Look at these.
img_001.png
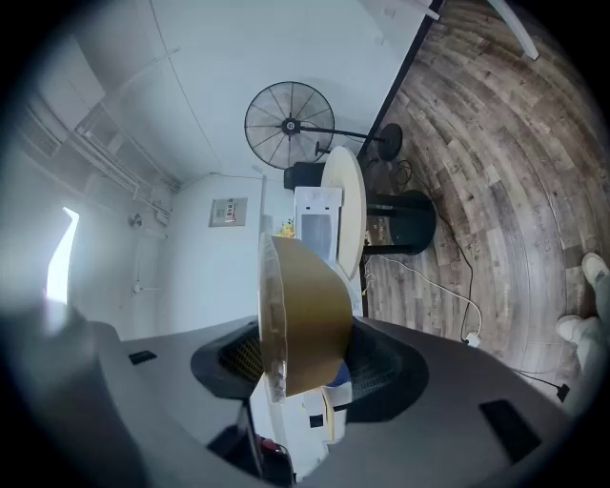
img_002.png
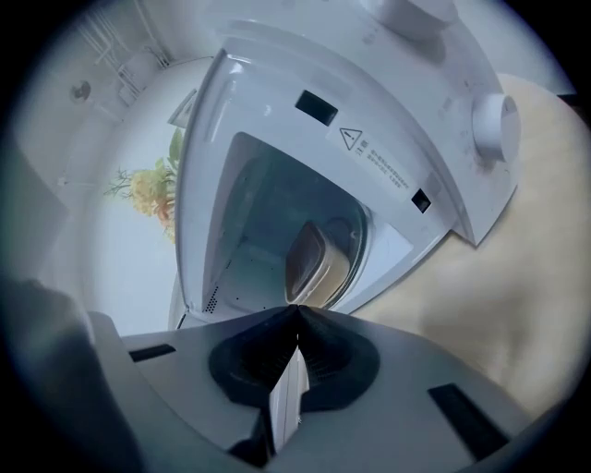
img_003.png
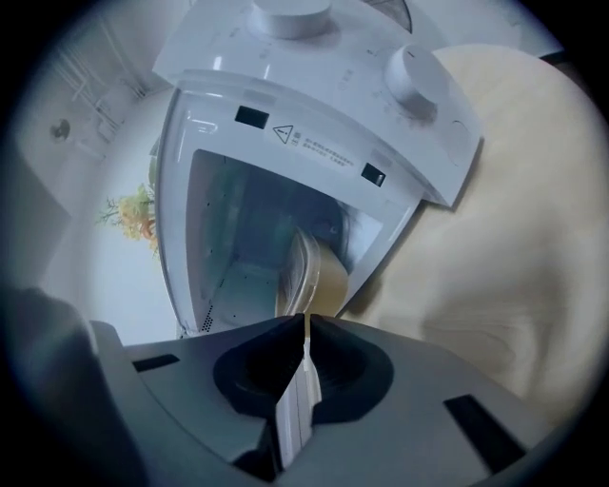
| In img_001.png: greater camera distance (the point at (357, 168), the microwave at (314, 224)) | the microwave at (314, 224) |
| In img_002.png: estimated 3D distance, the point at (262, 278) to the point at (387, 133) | 0.355m |
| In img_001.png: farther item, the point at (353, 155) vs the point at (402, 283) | the point at (402, 283) |
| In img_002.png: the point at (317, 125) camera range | 0.064m |
